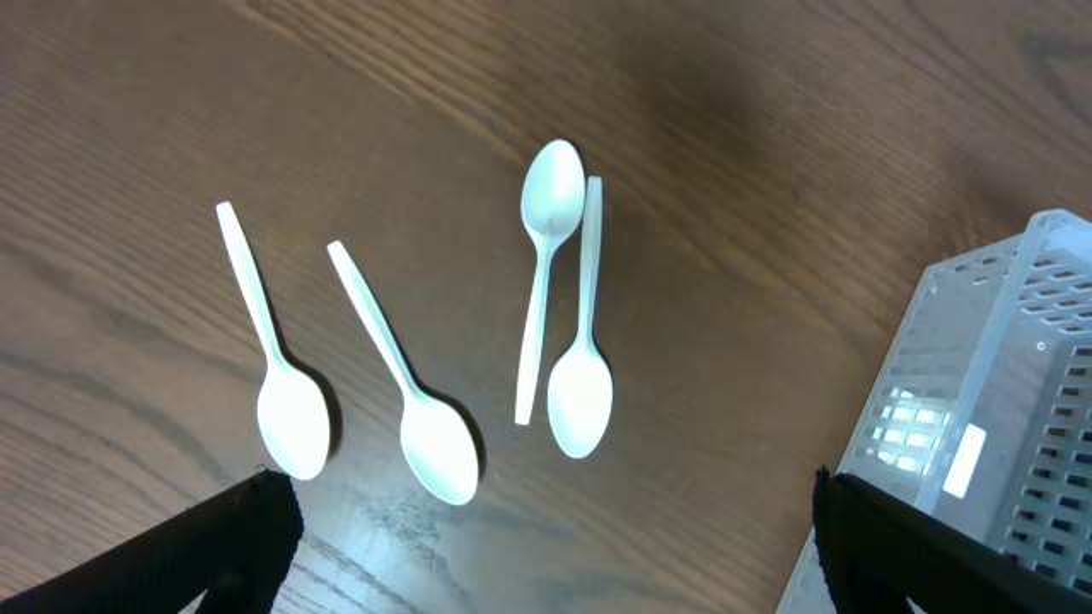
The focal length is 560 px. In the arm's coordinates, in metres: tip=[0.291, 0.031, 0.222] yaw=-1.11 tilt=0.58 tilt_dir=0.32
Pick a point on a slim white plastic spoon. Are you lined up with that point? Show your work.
Slim white plastic spoon: pixel (551, 205)
Spot straight below the gripper: (509, 412)
Gap right in the image ≈ 0.022 m
Gap up in the image ≈ 0.122 m
Image right, in the arm's axes = (cos(yaw), sin(yaw)) = (cos(-1.11), sin(-1.11)) = (0.445, -0.896)
Image up, in the arm's axes = (-sin(yaw), cos(yaw)) = (0.896, 0.445)
Move = gap right * image right + gap up * image up = 0.022 * (0.445, -0.896) + 0.122 * (0.896, 0.445) = (0.119, 0.035) m
New position = tip + move = (0.291, 0.031) + (0.119, 0.035) = (0.410, 0.066) m
Distance to move = sqrt(0.119^2 + 0.035^2) = 0.124 m
Lined up (within 0.02 m)? 0.124 >= 0.02, so no
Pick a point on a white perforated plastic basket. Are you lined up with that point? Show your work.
White perforated plastic basket: pixel (1017, 457)
Spot straight below the gripper: (509, 412)
Gap right in the image ≈ 0.319 m
Gap up in the image ≈ -0.027 m
Image right, in the arm's axes = (cos(yaw), sin(yaw)) = (cos(-1.11), sin(-1.11)) = (0.445, -0.896)
Image up, in the arm's axes = (-sin(yaw), cos(yaw)) = (0.896, 0.445)
Move = gap right * image right + gap up * image up = 0.319 * (0.445, -0.896) + (-0.027) * (0.896, 0.445) = (0.118, -0.298) m
New position = tip + move = (0.291, 0.031) + (0.118, -0.298) = (0.409, -0.267) m
Distance to move = sqrt(0.118^2 + (-0.298)^2) = 0.321 m
Lined up (within 0.02 m)? 0.321 >= 0.02, so no
